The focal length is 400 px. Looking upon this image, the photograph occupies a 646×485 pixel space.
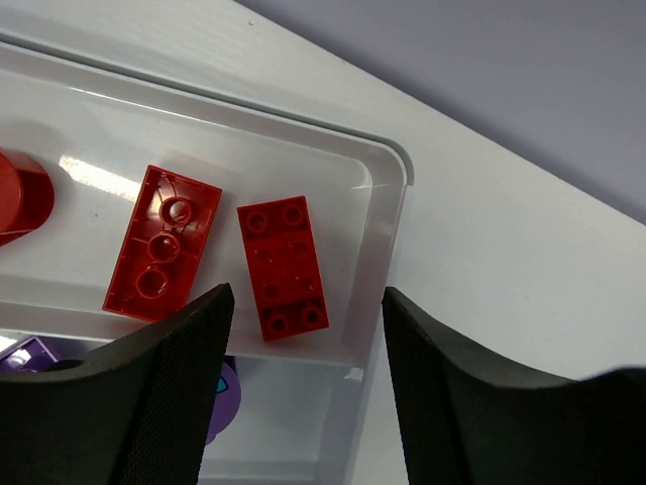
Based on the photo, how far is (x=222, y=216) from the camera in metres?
0.192

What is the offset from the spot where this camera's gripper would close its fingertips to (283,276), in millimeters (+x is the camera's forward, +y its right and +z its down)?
(26, -11, -4)

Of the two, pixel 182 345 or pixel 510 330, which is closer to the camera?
pixel 182 345

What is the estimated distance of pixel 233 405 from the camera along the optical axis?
6.75 inches

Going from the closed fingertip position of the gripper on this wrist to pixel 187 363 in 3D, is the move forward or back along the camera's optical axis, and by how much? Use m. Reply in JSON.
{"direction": "back", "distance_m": 0.047}

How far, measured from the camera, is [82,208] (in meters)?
0.176

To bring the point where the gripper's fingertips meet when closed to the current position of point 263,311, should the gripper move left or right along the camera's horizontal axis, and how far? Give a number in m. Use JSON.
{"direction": "left", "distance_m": 0.020}

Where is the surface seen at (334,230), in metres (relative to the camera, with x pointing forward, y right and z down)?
(0.207, 0.007, -0.007)

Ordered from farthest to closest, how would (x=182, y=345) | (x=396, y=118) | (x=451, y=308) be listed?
(x=451, y=308) → (x=396, y=118) → (x=182, y=345)

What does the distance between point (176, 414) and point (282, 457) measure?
0.139 m

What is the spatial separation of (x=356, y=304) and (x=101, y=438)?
0.491 feet

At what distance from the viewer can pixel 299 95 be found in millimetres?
195

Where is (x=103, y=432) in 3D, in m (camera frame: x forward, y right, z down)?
(0.065, -0.036, 0.031)

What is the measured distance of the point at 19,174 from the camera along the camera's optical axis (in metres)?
0.145

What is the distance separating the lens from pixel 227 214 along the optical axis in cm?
19.2

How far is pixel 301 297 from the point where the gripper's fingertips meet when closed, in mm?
28

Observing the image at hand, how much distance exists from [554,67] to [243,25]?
0.168 meters

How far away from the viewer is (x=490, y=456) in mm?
61

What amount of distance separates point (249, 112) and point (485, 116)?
0.129 meters

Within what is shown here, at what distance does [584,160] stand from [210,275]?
222mm

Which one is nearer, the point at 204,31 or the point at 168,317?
the point at 168,317

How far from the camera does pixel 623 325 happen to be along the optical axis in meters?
0.257

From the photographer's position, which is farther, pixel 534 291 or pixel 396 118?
pixel 534 291

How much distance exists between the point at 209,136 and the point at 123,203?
0.164ft

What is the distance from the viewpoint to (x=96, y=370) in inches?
2.76

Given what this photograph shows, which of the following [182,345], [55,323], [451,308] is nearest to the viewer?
[182,345]

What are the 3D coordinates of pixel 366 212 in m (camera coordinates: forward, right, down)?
(0.210, 0.024, -0.017)
